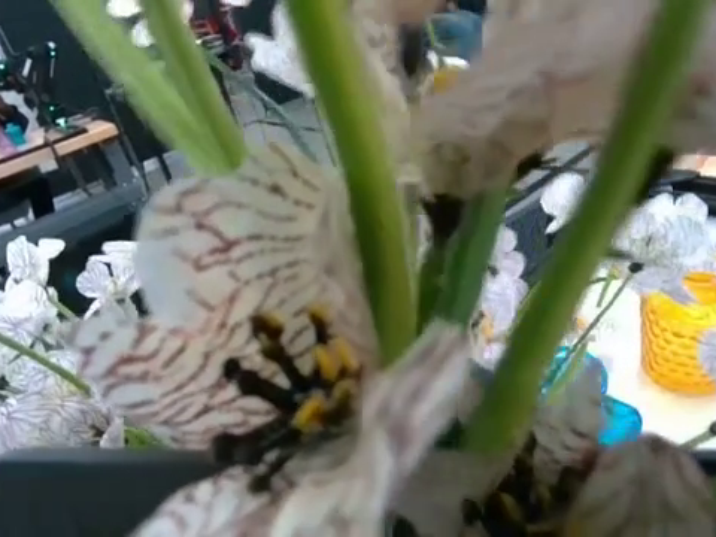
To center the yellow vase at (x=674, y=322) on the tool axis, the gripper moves 0.24 m right and 0.11 m down.
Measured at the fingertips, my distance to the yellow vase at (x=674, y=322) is 0.36 m.
